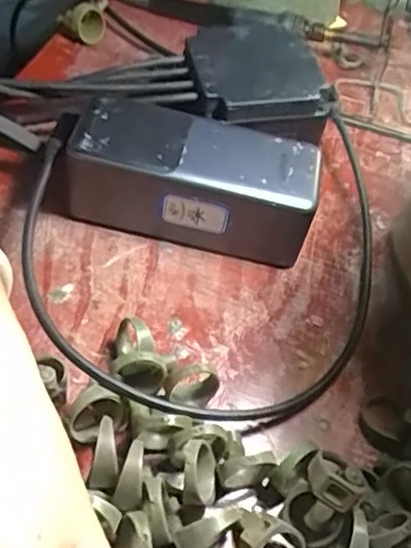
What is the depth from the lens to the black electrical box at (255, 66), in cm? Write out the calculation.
Opposite edges: (190, 72), (323, 73)
True span parallel to the image plane ~ 8.1 cm
Apparent span = sqrt((323 - 190)**2 + (73 - 72)**2) = 133 px
Focal length ~ 630 px
Depth = focal length * true span / apparent span = 630 * 8.1 / 133 = 38.4 cm
